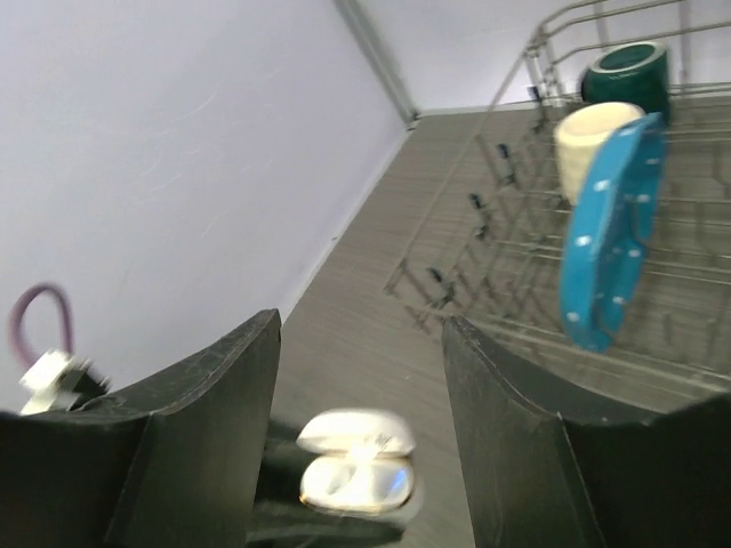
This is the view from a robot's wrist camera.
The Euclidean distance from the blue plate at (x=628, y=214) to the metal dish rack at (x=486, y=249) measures 0.222 m.
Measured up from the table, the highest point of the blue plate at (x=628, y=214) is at 0.226 m.
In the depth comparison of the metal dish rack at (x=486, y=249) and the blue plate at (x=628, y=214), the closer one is the blue plate.
